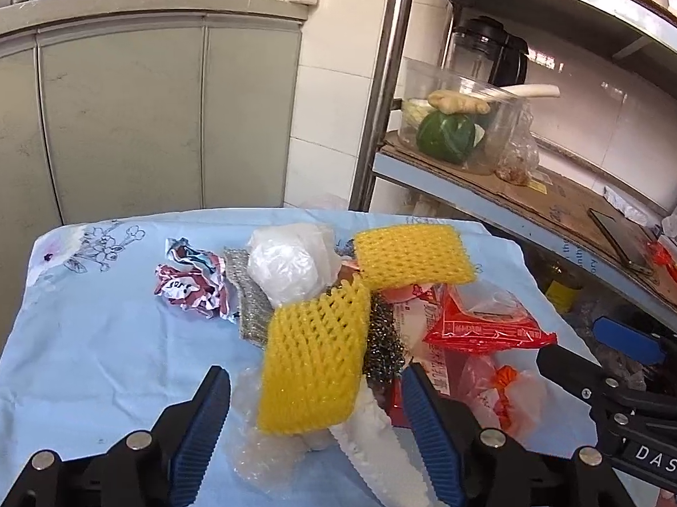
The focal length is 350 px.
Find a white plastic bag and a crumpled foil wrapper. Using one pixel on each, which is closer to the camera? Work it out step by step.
White plastic bag: pixel (285, 266), depth ≈ 20.6 cm
Crumpled foil wrapper: pixel (189, 285), depth ≈ 23.1 cm
Depths: 20.6 < 23.1
Answer: white plastic bag
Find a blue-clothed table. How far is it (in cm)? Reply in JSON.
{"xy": [104, 351], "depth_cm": 21.8}
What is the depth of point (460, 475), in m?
0.067
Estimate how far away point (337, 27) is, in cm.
81.7
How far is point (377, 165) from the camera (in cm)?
56.0
